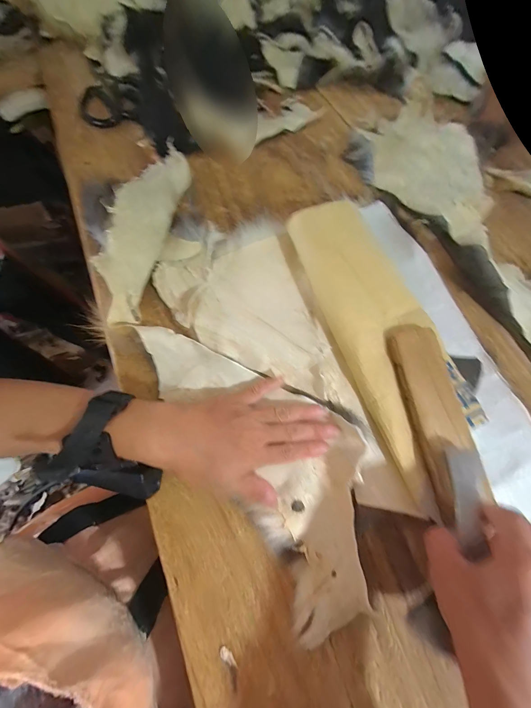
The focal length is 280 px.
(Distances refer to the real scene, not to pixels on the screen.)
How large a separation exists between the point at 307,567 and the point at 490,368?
267 mm

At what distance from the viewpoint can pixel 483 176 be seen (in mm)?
390

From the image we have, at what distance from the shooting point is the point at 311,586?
9.28 inches

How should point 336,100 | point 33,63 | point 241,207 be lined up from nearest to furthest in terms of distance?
point 241,207 < point 336,100 < point 33,63

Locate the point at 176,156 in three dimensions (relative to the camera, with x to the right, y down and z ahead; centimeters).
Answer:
(-12.0, -26.8, 37.9)

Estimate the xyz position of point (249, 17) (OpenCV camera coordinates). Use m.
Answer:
(-0.024, -0.524, 0.434)

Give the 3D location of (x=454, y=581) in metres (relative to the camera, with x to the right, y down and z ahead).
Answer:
(0.122, 0.147, 0.181)

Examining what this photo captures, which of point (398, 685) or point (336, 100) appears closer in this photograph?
point (398, 685)

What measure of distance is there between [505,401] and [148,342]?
1.193 ft

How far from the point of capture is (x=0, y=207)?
1080 millimetres

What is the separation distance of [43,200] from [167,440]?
140.7 centimetres

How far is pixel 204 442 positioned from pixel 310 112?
1.703ft

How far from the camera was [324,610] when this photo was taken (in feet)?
0.752

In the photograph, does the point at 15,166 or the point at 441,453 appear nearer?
the point at 441,453

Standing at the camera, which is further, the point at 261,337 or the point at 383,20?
the point at 383,20

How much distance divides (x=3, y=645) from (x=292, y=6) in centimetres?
81.7

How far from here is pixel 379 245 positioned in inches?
12.96

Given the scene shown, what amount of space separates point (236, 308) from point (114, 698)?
0.307 meters

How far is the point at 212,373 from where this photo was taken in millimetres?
293

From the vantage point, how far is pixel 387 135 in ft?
1.297

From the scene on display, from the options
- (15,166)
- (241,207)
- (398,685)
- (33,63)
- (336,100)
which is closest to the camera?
(398,685)

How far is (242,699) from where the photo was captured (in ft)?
0.711

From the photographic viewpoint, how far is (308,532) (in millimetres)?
249
